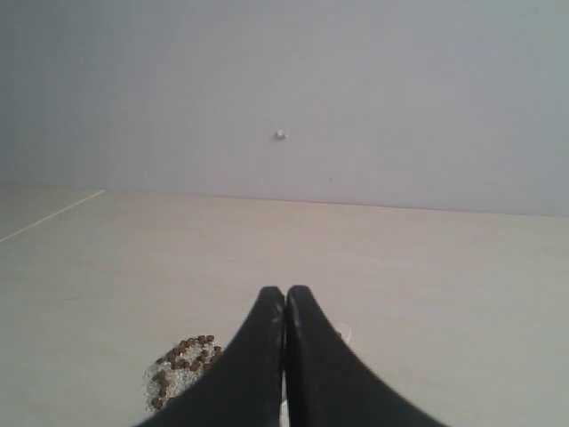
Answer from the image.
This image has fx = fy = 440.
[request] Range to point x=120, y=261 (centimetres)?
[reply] 66.2 cm
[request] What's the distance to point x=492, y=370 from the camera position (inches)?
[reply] 14.9 in
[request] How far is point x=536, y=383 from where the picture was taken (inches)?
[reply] 14.1 in
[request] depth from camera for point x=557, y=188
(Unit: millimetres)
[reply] 582 mm
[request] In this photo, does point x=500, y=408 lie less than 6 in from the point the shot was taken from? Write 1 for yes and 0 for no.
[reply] 0
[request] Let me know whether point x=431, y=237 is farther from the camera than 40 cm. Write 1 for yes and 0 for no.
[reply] 1
